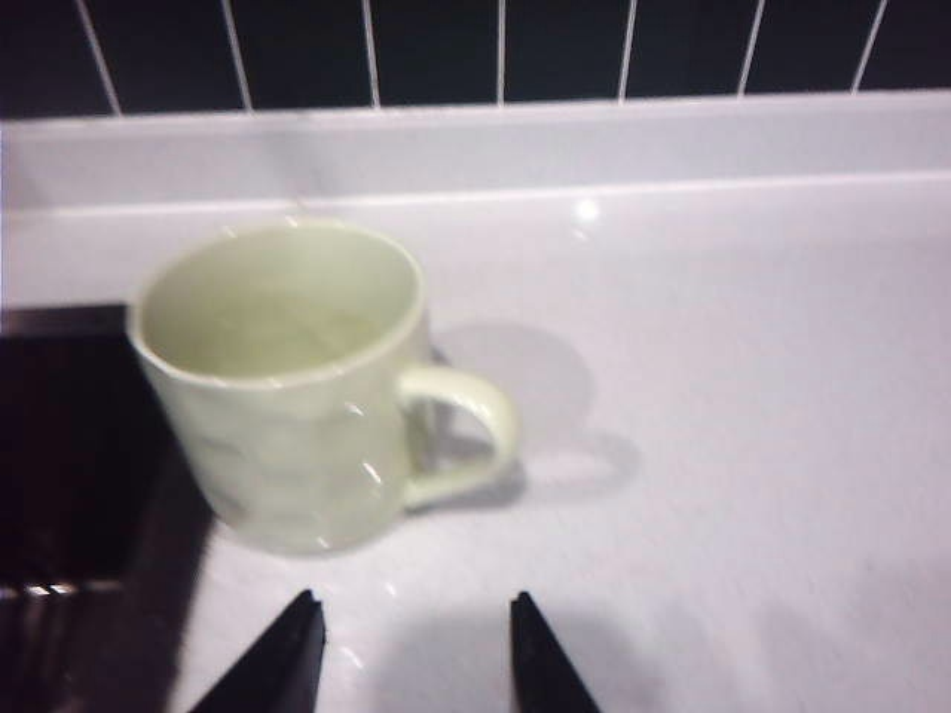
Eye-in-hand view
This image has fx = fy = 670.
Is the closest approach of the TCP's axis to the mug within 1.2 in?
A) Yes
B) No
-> B
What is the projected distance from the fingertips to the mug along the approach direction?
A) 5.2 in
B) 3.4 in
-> B
